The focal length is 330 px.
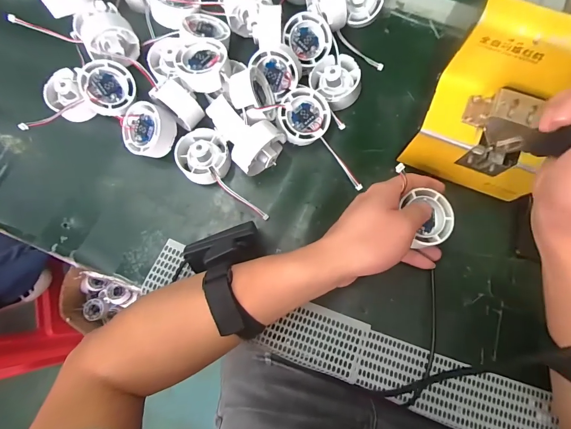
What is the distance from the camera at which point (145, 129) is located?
0.343 meters

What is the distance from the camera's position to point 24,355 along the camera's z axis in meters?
0.956

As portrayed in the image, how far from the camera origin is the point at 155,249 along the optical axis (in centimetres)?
34.5

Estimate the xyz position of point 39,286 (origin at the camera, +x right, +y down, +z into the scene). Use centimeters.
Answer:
(-69.9, 20.6, 93.3)

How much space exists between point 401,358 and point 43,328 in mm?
1053

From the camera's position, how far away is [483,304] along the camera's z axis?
324mm

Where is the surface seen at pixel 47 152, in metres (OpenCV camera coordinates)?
(-0.291, -0.076, 0.401)

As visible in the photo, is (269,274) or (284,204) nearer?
(269,274)

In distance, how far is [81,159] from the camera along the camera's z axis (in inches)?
18.26

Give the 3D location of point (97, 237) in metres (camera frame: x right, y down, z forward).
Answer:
(-0.218, 0.026, 0.381)

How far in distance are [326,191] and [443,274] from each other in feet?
0.480

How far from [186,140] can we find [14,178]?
0.711ft

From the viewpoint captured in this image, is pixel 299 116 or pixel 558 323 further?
pixel 299 116

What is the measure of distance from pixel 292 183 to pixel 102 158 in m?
0.331

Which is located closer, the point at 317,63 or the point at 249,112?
the point at 249,112

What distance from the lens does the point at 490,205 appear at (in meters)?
0.331

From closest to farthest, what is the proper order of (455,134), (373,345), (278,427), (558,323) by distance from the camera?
(558,323) → (455,134) → (373,345) → (278,427)

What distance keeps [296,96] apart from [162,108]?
14.0cm

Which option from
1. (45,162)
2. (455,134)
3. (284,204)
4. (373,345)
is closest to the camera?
(455,134)

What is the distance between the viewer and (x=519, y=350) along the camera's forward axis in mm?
311

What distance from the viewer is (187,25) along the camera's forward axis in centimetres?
36.0

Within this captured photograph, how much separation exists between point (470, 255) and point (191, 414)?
110.3 centimetres

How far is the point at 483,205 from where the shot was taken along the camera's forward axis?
333mm
